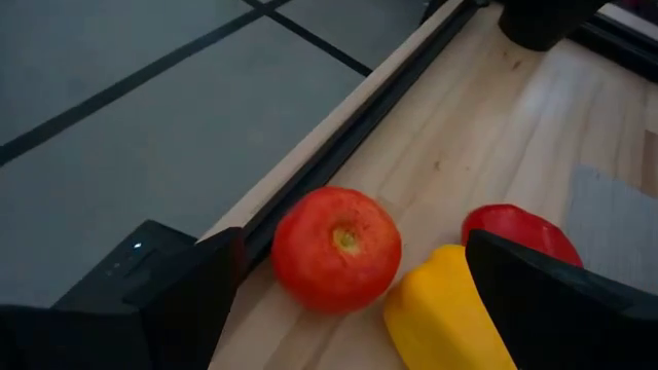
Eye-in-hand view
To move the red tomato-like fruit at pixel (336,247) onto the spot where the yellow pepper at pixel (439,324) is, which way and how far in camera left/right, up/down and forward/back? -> 2.0 in to the right, 1.4 in down, 0.2 in back
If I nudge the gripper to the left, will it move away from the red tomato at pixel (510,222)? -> Yep
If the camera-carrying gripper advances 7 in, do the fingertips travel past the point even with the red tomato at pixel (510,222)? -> Yep
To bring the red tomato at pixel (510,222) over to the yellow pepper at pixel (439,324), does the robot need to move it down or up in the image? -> Down
